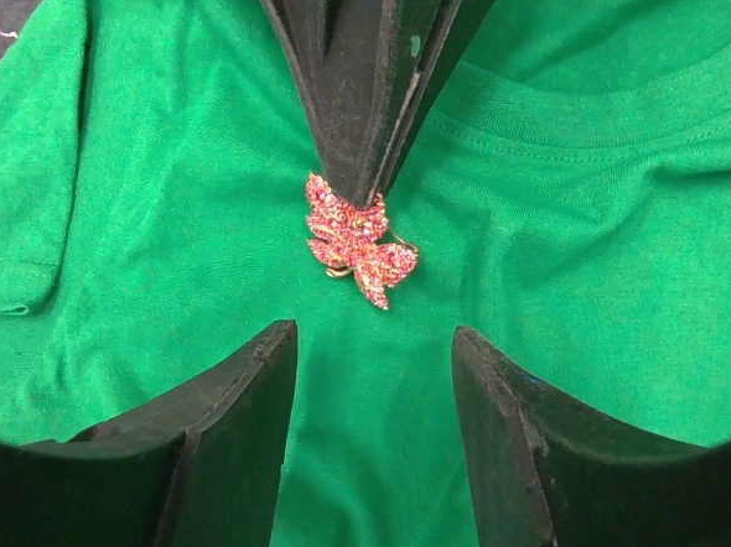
With x right, y down, z forward as the camera axes, give the position of the small red-orange glittery maple-leaf brooch relative to the gripper's fingertips in cm.

(-0.7, -3.1, 1.1)

